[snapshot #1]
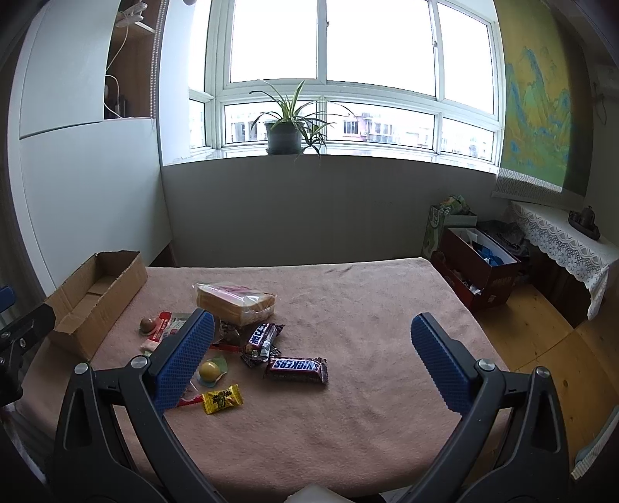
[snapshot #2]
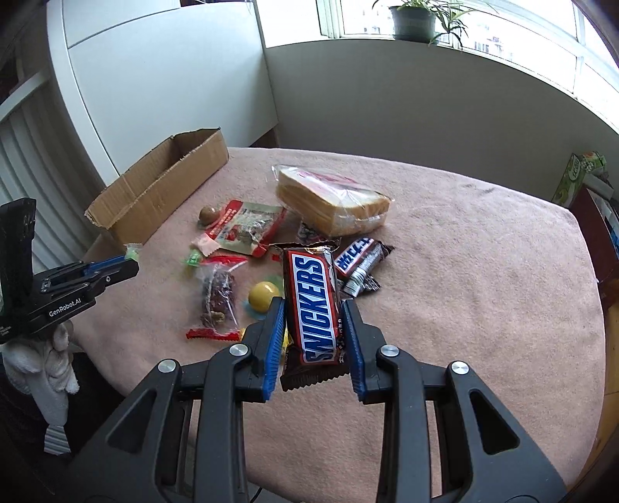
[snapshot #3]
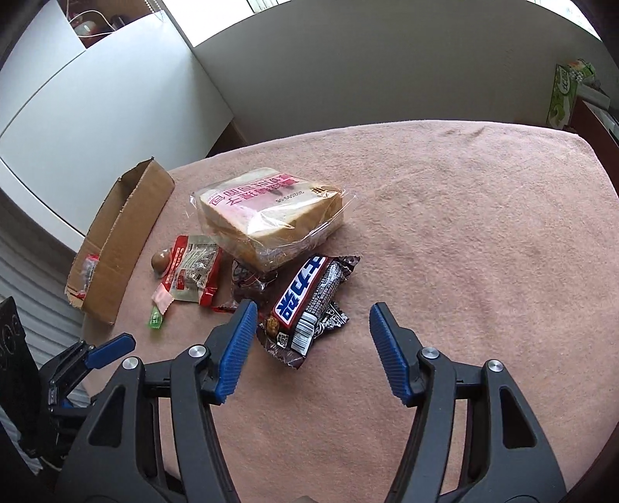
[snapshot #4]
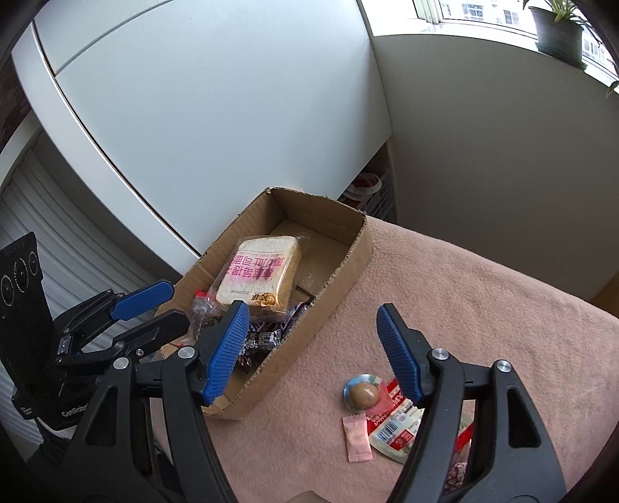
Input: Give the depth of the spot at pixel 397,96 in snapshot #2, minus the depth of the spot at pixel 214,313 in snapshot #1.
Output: 0.281 m
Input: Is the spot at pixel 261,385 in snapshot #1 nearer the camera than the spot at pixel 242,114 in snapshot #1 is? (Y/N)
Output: Y
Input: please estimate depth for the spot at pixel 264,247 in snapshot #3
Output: about 0.146 m
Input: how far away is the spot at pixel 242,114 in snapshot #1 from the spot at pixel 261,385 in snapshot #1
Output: about 1.606 m
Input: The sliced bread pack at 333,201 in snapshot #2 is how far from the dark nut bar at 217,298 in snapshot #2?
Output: about 0.131 m
